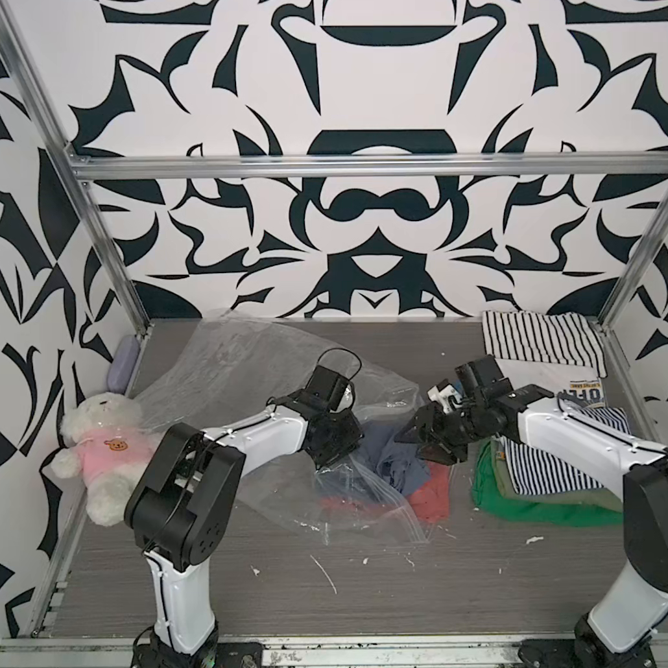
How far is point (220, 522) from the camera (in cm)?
51.9
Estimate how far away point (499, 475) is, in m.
0.92
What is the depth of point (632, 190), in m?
1.01
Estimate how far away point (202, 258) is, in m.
1.13
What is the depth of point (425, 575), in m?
0.85
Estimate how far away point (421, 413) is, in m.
0.82
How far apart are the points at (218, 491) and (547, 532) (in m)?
0.65
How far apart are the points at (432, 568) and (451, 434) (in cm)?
25.3
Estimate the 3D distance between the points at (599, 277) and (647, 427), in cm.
36.7
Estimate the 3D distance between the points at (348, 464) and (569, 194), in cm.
71.6
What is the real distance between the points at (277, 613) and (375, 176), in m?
0.82
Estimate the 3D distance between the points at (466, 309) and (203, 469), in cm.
87.2
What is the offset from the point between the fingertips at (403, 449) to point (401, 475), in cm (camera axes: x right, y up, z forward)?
-0.3, -4.3, -0.8
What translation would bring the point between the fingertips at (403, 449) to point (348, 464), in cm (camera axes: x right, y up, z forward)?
-9.7, -3.1, 2.5
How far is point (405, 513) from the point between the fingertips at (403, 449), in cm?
11.1
